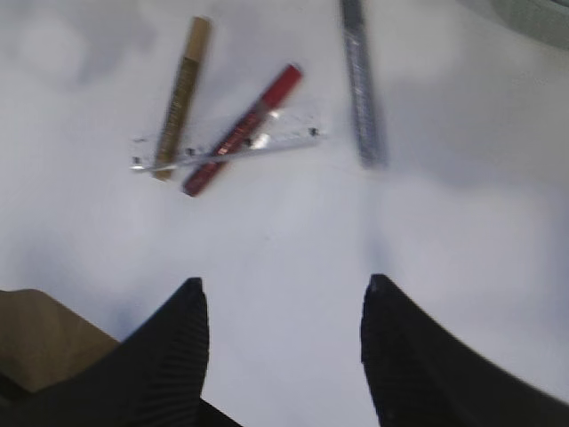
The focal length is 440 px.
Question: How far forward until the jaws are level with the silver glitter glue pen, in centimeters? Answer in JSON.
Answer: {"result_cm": 18.0}

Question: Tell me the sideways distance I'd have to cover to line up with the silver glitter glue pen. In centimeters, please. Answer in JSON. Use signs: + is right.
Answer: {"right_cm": 6.3}

